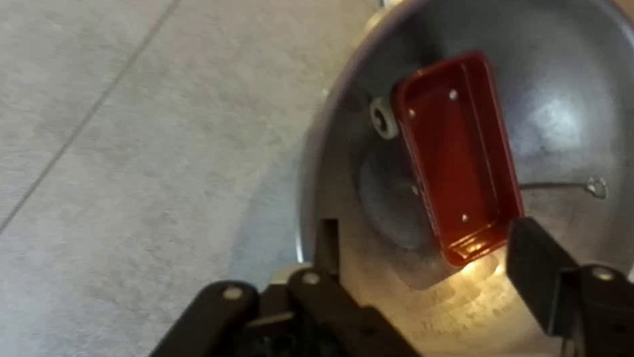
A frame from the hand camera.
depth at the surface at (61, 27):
21.4 cm
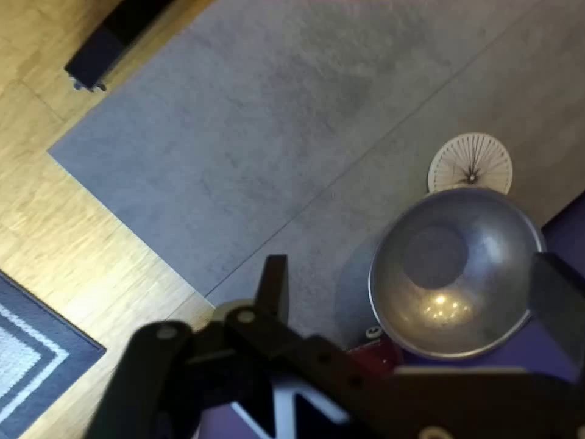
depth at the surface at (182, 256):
50.3 cm
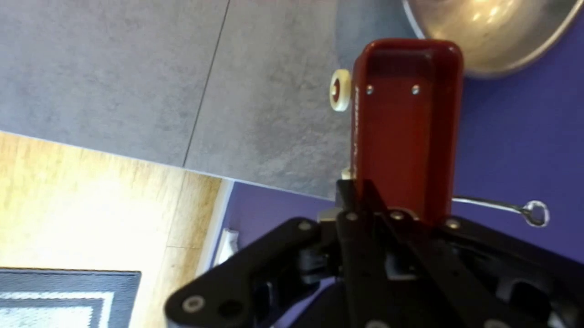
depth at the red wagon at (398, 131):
17.3 cm
